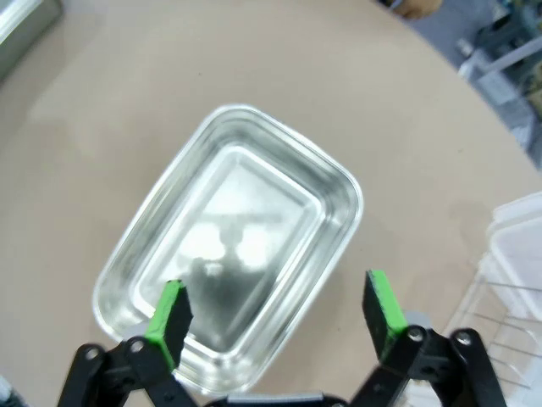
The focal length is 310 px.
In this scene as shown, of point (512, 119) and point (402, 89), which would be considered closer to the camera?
point (402, 89)

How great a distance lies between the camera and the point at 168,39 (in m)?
0.255

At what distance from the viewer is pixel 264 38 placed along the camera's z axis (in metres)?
0.269

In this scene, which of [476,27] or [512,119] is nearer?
[512,119]

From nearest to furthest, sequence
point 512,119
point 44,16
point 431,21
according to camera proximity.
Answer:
point 44,16 < point 512,119 < point 431,21

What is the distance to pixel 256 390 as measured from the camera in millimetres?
242

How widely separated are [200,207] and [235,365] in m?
0.137

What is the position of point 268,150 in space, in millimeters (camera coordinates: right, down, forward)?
(-1, -50, 255)

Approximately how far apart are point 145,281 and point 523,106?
178.1 centimetres

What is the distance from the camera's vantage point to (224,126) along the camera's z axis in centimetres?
23.2

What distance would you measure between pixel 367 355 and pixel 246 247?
15.5 cm

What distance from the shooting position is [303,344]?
0.251 meters

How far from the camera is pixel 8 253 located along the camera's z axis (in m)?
0.217

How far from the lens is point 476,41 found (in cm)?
139.1

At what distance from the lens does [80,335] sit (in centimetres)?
22.3

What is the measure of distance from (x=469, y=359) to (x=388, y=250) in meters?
0.203

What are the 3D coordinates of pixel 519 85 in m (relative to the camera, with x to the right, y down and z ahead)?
(1.451, -0.730, 1.262)
